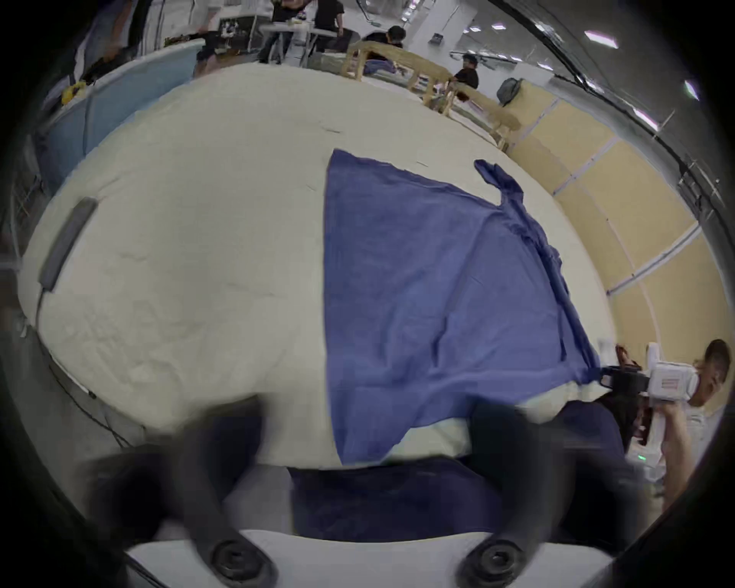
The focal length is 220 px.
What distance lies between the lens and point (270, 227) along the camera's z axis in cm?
20.1

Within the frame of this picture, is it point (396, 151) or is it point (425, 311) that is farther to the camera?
point (396, 151)

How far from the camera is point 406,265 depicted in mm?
236

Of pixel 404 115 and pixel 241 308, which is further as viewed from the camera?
pixel 404 115

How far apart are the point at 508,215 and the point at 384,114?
414 mm

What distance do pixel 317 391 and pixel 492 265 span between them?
0.975ft

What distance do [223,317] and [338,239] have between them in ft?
0.446

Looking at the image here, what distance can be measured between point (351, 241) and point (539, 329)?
322 mm

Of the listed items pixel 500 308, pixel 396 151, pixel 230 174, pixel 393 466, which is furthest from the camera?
pixel 396 151

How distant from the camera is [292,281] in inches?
7.35

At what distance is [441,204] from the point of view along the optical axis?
1.052 ft

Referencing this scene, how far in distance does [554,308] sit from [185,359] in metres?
0.552

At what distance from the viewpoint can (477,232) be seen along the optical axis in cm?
32.4

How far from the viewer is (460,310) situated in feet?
0.759

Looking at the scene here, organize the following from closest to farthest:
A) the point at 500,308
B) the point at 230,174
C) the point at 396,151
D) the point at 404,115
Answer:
the point at 230,174 < the point at 500,308 < the point at 396,151 < the point at 404,115

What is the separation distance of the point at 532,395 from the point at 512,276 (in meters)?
0.188

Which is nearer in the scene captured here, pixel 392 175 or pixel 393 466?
pixel 393 466

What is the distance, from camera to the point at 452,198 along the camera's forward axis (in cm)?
34.4

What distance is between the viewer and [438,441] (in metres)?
0.171

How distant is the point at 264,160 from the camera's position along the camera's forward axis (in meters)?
0.237

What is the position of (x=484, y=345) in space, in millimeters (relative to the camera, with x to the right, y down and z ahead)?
(133, 57, 222)

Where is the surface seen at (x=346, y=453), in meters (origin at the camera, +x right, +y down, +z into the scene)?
(-0.017, 0.126, 0.144)

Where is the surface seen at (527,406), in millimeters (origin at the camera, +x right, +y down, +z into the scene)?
(217, 151, 218)
